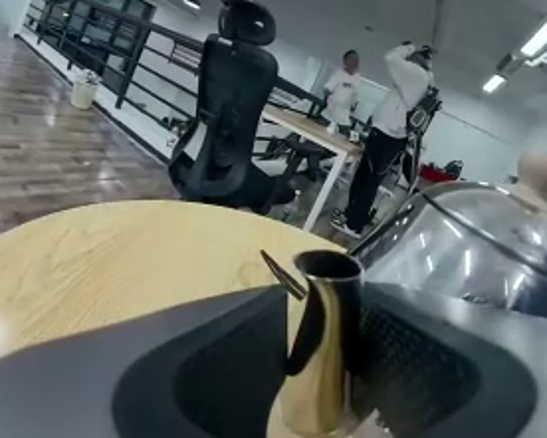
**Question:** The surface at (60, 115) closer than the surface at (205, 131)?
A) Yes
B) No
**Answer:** B

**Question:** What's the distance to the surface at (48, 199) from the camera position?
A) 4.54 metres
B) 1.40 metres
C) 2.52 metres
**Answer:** B

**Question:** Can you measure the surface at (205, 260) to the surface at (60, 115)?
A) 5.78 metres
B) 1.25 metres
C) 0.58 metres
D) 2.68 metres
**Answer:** D

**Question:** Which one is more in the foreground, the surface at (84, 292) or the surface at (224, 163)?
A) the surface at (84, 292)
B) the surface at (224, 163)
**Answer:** A

